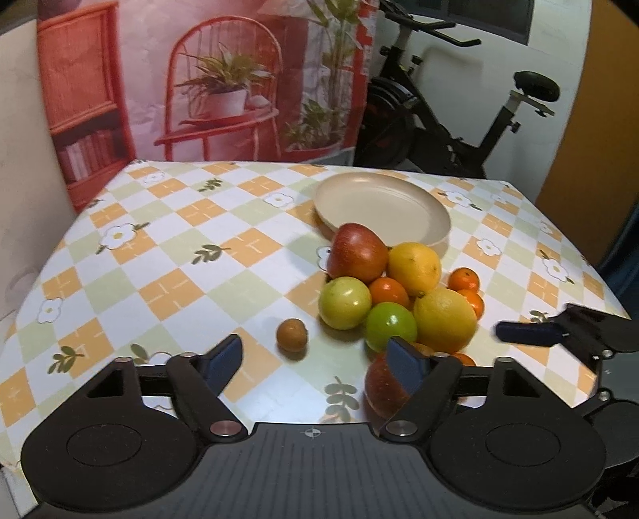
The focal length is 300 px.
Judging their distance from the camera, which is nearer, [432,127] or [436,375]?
[436,375]

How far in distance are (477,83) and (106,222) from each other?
1.584 metres

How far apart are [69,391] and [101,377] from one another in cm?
20.3

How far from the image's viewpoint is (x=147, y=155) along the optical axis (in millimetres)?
702

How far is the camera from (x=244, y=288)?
0.300m

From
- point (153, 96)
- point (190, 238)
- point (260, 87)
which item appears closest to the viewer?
point (190, 238)

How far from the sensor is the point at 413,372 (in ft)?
0.357

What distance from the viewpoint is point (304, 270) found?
0.327 metres

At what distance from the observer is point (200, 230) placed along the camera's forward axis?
14.32 inches

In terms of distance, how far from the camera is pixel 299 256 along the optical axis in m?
0.343

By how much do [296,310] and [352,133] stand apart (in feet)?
4.111

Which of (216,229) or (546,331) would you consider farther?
(216,229)

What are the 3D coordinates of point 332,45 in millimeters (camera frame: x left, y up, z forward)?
(-77, 868, 917)

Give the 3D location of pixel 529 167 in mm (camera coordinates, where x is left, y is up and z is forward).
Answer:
(-1072, 506, 1125)

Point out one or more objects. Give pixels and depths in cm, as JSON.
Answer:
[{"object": "table", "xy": [168, 248], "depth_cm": 33.4}]

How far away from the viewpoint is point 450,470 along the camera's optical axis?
0.044m

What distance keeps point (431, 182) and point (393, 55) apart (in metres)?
0.997

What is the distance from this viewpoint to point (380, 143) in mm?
1381
